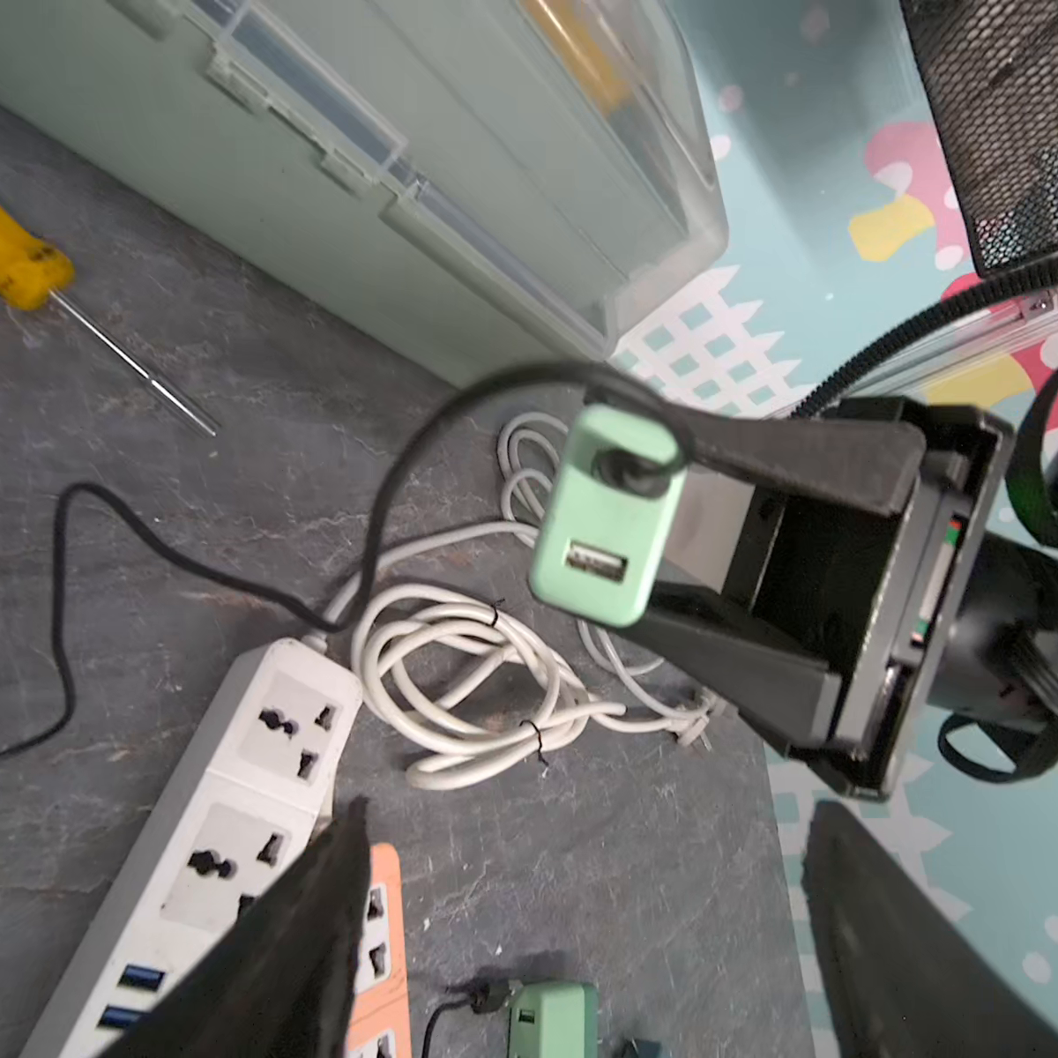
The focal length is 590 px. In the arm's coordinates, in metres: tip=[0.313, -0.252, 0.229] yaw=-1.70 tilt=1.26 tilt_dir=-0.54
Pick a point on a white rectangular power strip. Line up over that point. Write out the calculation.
White rectangular power strip: pixel (235, 813)
Spot straight below the gripper: (130, 895)
Error right in the image ≈ 0.023 m
Error up in the image ≈ 0.025 m
Image right, in the arm's axes = (cos(yaw), sin(yaw)) = (cos(-1.70), sin(-1.70)) = (-0.129, -0.992)
Image up, in the arm's axes = (-sin(yaw), cos(yaw)) = (0.992, -0.129)
Move = error right × image right + error up × image up = 0.023 × (-0.129, -0.992) + 0.025 × (0.992, -0.129) = (0.022, -0.026) m
Target = tip + move = (0.313, -0.252) + (0.022, -0.026) = (0.335, -0.278) m
Length of the move = √(0.022² + (-0.026)²) = 0.034 m
Lined up before the move (within 0.02 m)? 0.034 ≥ 0.02, so no
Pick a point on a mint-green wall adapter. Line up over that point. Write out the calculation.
Mint-green wall adapter: pixel (612, 501)
Spot straight below the gripper: (130, 895)
Error right in the image ≈ -0.001 m
Error up in the image ≈ 0.059 m
Image right, in the arm's axes = (cos(yaw), sin(yaw)) = (cos(-1.70), sin(-1.70)) = (-0.129, -0.992)
Image up, in the arm's axes = (-sin(yaw), cos(yaw)) = (0.992, -0.129)
Move = error right × image right + error up × image up = -0.001 × (-0.129, -0.992) + 0.059 × (0.992, -0.129) = (0.059, -0.007) m
Target = tip + move = (0.313, -0.252) + (0.059, -0.007) = (0.372, -0.259) m
Length of the move = √(0.059² + (-0.007)²) = 0.059 m
Lined up before the move (within 0.02 m)? 0.059 ≥ 0.02, so no
